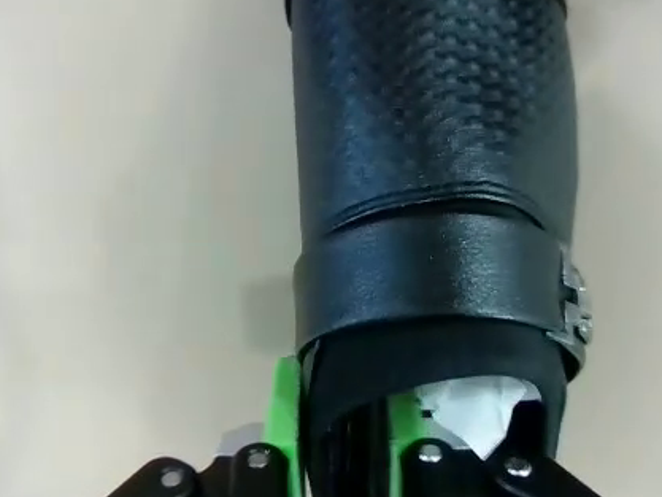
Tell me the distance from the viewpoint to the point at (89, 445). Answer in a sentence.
The point at (89, 445) sits 25.7 cm from the camera.
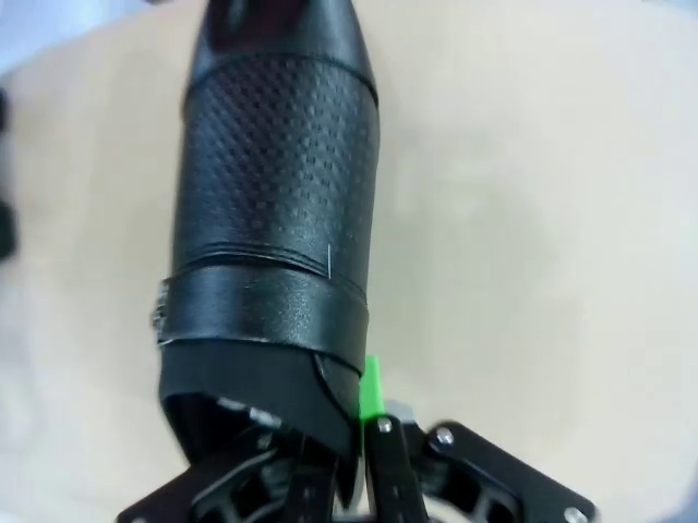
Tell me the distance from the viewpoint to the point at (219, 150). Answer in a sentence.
The point at (219, 150) sits 11.6 cm from the camera.
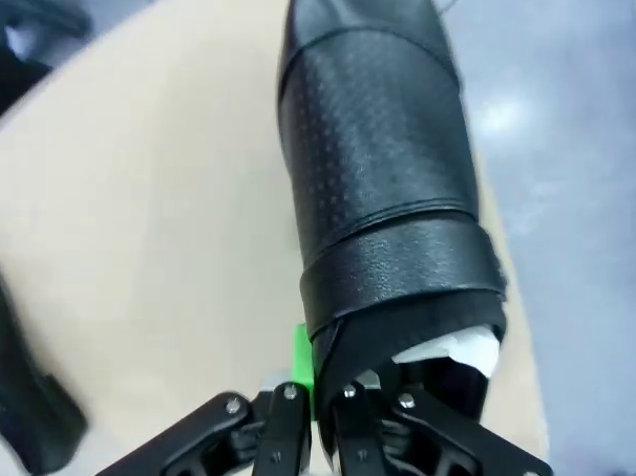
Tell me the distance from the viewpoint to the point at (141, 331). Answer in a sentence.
The point at (141, 331) sits 28.4 cm from the camera.
